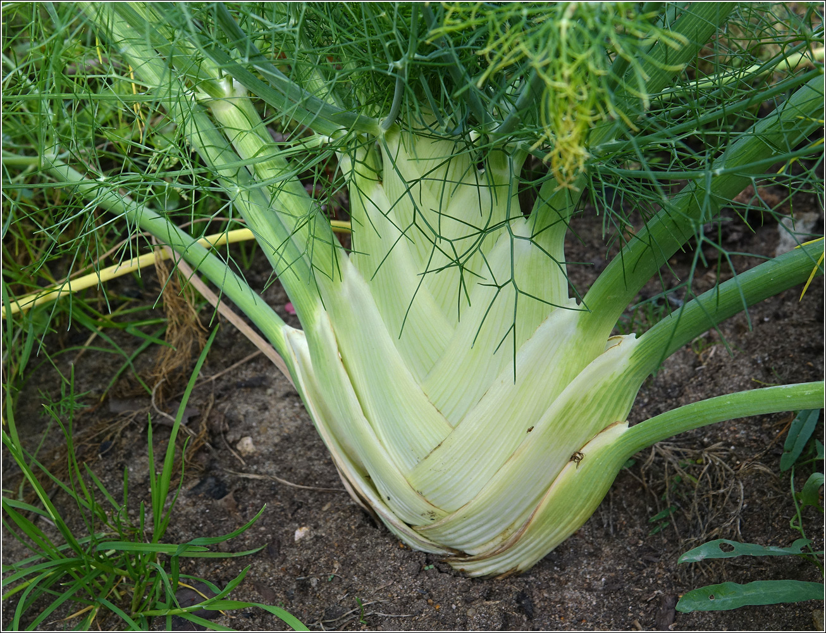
Looking at this photo, what's the depth of the broad green leaf at (x=740, y=551)? (in centimetres)
~34.5 cm.
Depth of the green weed leaf at (x=798, y=437) from the viewer? (in centimetres)
~39.2 cm.
is the camera less than 70 cm away from the spot at (x=434, y=416)
Yes.
How far does the spot at (x=585, y=428) lie from the point of view of this shot? (in centimetres)
~34.7 cm.
